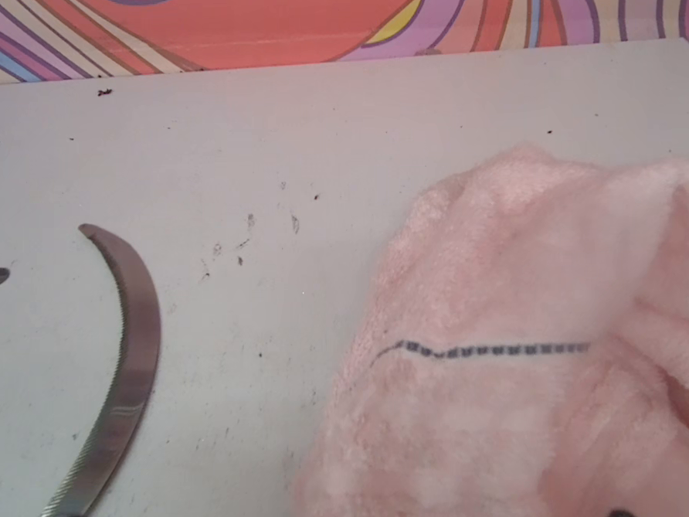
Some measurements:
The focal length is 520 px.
Seen from the camera, the rag seen at (558, 394) lies at a depth of 13 cm.
The estimated distance from pixel (5, 229) to pixel (618, 199) is 30 cm.
Between pixel (118, 66) and pixel (259, 191), the nearer to the camera turns out to be pixel (259, 191).
